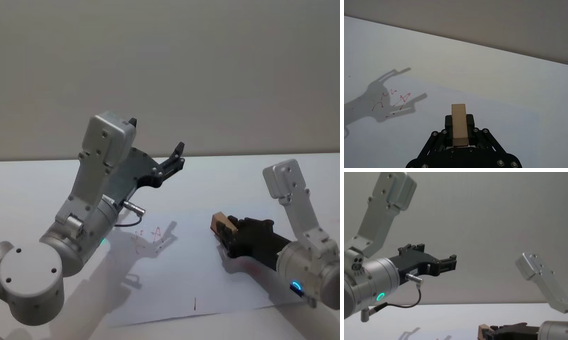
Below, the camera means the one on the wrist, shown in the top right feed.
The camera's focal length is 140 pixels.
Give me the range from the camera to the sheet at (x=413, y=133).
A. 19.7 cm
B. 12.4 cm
A

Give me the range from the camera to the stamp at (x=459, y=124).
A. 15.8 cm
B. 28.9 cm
A

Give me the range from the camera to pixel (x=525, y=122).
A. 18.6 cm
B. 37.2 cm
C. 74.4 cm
A

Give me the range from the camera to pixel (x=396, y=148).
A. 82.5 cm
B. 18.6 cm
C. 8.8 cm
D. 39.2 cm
B

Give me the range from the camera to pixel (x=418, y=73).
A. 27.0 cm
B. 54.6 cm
A

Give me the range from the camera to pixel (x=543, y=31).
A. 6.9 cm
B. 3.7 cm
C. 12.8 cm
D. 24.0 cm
D

